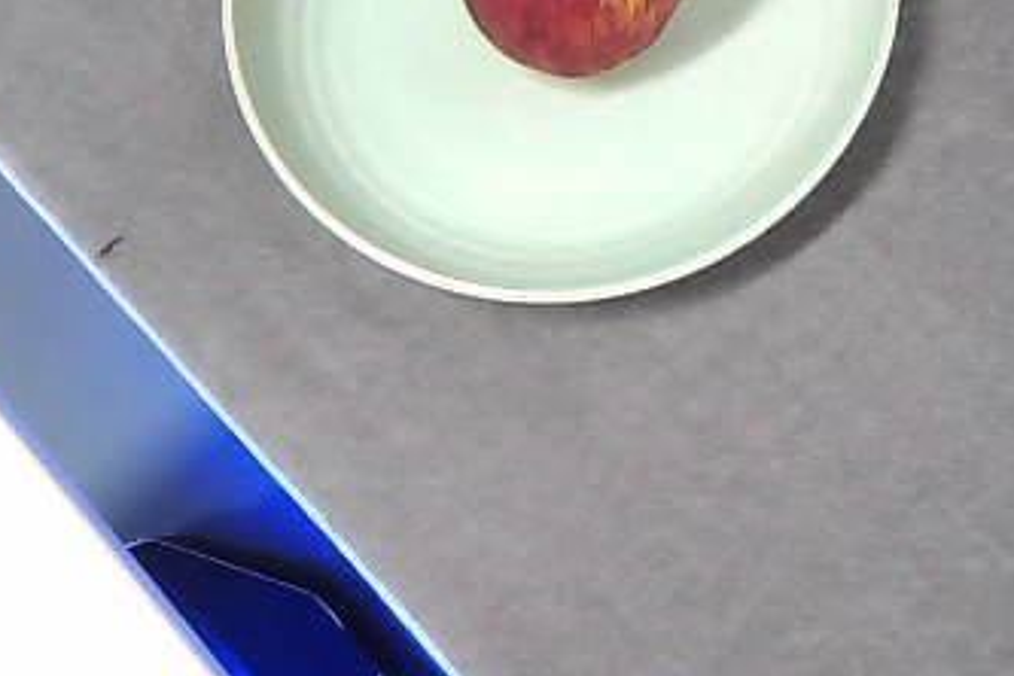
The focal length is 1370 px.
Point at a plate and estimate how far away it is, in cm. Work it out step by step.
Position in the image: (485, 178)
Opposite edges: (223, 27), (893, 27)
Apparent size = 893 − 223 = 670 px
Real size ≈ 19.9 cm
Depth = focal length × real size ÷ apparent size = 1370 × 19.9 ÷ 670 = 40.7 cm
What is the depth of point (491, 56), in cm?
43.0
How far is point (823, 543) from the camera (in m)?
0.390
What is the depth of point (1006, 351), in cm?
39.6
